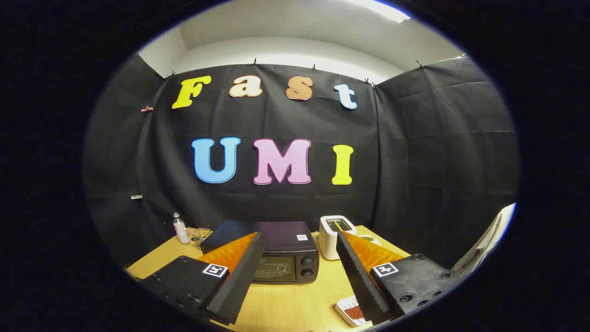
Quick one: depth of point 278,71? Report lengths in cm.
Somewhere near 89.1cm.
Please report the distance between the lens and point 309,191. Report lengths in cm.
I'd estimate 93.7cm.
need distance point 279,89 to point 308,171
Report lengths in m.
About 0.690m, straight-line.
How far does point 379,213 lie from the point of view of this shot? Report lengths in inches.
40.9in.
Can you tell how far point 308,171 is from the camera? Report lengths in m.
That's 0.939m.
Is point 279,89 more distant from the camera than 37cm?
yes
